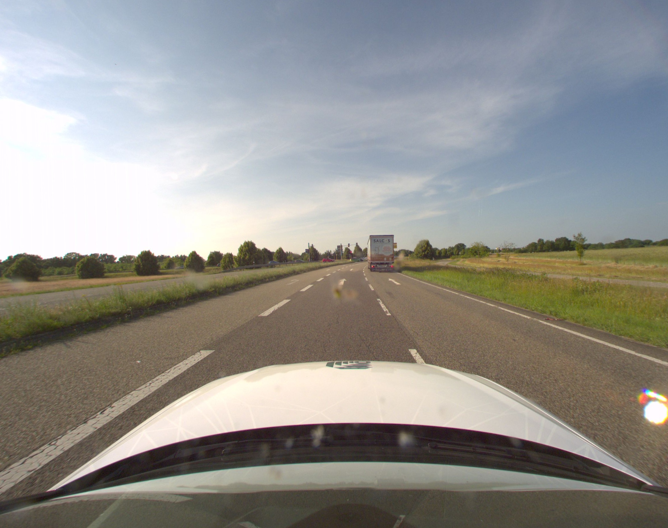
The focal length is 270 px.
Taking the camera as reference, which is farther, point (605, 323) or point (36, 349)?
point (605, 323)

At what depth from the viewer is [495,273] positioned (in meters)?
15.0

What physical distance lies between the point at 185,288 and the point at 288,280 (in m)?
9.24

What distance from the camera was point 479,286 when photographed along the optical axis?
45.2 feet

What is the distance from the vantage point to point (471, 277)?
1708 centimetres

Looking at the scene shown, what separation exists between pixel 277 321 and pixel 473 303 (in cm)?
638

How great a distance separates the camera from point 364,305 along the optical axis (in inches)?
350

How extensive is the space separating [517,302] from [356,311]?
5120 millimetres

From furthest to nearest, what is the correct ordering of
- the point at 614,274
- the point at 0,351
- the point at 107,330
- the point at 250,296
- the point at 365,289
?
the point at 614,274 > the point at 365,289 > the point at 250,296 > the point at 107,330 > the point at 0,351

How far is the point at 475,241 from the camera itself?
54013 millimetres

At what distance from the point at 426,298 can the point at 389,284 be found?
552 centimetres

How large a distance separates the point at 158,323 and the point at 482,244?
60.1 meters

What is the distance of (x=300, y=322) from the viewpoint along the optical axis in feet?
22.0

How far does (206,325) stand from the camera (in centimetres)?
666

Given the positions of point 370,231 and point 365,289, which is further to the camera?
point 370,231

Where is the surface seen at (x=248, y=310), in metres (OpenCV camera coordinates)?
(-2.60, 1.41, 8.51)

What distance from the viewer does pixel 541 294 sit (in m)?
10.4

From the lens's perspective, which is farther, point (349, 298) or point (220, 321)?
point (349, 298)

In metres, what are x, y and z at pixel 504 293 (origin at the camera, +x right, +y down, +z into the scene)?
(6.74, 1.12, 10.47)

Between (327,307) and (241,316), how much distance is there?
253 centimetres

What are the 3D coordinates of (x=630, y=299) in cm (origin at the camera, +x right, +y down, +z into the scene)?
(881, 103, 776)

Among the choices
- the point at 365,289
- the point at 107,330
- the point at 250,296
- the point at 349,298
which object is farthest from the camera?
the point at 365,289

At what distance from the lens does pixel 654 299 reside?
823 centimetres
